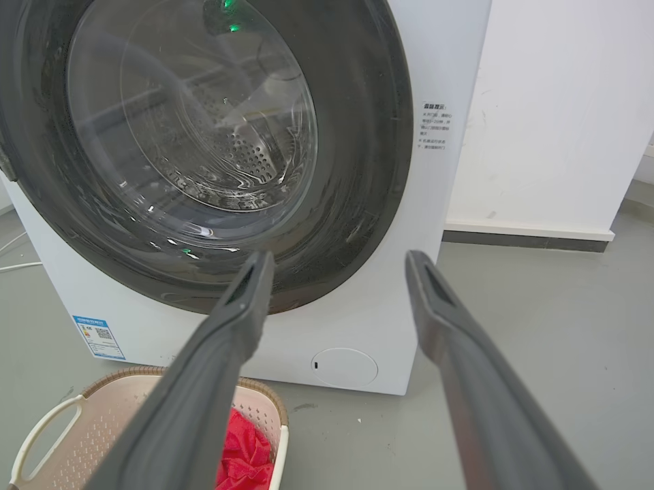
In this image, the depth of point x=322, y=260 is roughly 422 mm.
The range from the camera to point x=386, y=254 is 446 mm.
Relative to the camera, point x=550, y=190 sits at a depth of 963 mm.
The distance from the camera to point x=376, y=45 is 292 mm.
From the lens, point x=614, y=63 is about 765 mm away.
